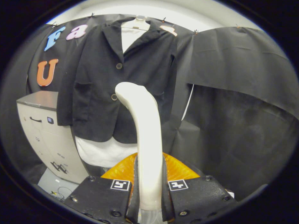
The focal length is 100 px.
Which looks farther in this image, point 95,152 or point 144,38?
point 95,152

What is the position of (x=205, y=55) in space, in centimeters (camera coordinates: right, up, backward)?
(44.6, 52.8, -61.7)

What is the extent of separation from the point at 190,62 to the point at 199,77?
24.0cm

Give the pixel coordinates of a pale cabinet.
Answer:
(47, 137)

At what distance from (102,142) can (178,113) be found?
2.560 ft

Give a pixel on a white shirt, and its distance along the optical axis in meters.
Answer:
(104, 153), 0.371 meters

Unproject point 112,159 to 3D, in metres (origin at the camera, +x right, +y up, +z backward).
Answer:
(-0.165, -0.235, -0.384)

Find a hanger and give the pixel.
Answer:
(140,20)

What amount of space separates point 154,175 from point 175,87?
0.92 meters

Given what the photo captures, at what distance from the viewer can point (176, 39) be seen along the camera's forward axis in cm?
36.6

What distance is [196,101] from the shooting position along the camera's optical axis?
0.88m

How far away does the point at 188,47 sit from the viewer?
0.78 metres

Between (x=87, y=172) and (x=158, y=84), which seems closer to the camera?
(x=158, y=84)

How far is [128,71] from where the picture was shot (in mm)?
337

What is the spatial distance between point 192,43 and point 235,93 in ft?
2.37

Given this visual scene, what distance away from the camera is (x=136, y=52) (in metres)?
0.32

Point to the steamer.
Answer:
(144, 134)

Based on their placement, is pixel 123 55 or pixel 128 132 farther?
pixel 128 132

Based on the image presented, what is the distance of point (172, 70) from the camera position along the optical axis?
0.41 m

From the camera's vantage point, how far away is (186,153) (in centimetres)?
90.6

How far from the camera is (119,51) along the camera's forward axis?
299mm

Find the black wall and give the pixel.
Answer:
(242,92)

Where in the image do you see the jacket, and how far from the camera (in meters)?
(114, 76), 0.325 meters
